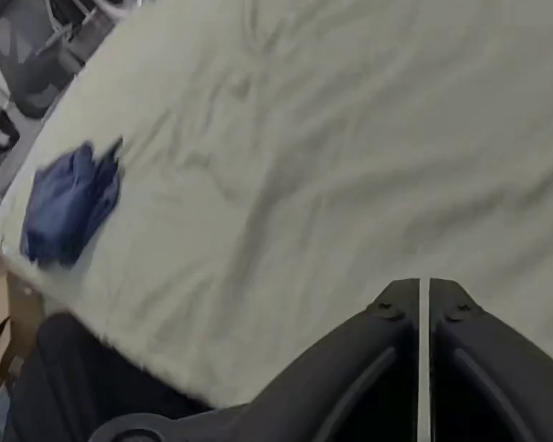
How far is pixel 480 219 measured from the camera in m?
0.200

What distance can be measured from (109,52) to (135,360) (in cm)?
94.3

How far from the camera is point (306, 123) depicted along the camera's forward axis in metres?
0.327

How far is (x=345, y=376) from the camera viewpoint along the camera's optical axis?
0.257ft

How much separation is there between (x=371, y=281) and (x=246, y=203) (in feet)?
0.440

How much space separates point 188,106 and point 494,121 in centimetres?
36.7

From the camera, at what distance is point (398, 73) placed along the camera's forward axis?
0.284m

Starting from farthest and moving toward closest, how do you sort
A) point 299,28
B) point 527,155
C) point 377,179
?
point 299,28, point 377,179, point 527,155

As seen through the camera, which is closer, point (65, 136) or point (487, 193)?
point (487, 193)

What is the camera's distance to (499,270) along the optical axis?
0.601ft

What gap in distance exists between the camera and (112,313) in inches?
15.24

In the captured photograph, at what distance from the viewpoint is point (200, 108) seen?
1.496 ft

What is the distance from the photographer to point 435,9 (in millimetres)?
291

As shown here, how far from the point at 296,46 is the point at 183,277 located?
0.817ft

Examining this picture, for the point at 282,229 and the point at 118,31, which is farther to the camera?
the point at 118,31

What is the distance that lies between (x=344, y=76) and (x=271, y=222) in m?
0.136

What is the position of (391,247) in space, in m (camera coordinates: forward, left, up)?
(0.231, -0.065, -0.016)

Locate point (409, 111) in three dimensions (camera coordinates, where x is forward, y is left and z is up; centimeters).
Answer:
(26.2, -9.1, 7.5)

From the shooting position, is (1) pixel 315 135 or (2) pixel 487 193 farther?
(1) pixel 315 135

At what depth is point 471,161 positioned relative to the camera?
217 millimetres

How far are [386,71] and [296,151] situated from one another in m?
0.096

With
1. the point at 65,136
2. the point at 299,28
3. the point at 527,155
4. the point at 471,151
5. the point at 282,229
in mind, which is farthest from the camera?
the point at 65,136

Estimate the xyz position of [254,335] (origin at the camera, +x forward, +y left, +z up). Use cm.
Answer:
(26.9, 1.7, -7.5)
